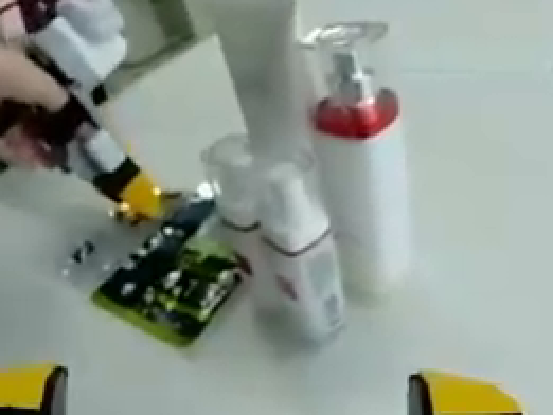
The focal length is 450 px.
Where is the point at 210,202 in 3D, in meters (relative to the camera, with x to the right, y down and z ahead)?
(-0.059, -0.005, 0.398)

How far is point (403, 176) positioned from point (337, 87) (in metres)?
0.062

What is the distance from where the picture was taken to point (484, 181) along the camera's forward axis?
0.345m

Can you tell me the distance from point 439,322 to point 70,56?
32.1 cm

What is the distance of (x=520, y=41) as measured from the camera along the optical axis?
57.1 cm

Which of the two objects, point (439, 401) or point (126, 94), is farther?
point (126, 94)

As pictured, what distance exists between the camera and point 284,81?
219mm

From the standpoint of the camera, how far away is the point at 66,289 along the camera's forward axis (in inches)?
13.60

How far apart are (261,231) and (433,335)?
0.400ft

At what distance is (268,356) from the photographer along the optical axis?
26.0 centimetres

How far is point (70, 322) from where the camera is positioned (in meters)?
0.311

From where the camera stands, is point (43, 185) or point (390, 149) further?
point (43, 185)

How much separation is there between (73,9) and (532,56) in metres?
0.569

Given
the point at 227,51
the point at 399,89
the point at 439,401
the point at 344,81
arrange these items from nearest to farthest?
the point at 439,401 < the point at 344,81 < the point at 227,51 < the point at 399,89

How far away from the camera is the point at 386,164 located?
0.221 m

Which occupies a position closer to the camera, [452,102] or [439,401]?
[439,401]

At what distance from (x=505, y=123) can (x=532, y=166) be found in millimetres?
78

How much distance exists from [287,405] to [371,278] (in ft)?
0.295

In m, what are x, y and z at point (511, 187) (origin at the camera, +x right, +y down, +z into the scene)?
(0.194, -0.012, 0.331)

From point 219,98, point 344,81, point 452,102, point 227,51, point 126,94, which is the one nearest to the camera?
point 344,81

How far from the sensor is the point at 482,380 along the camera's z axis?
8.42 inches

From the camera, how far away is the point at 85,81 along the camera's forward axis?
0.317 m

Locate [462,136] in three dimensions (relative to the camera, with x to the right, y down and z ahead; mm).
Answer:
(184, -65, 405)
